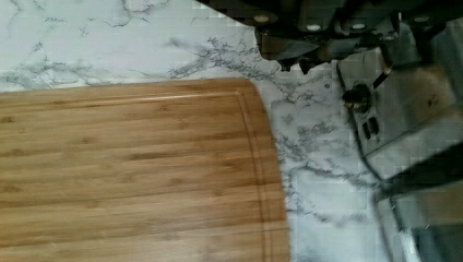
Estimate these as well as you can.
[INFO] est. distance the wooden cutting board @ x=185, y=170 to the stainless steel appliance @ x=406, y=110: 21.1 cm.
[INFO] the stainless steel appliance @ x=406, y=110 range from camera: 27.2 cm.
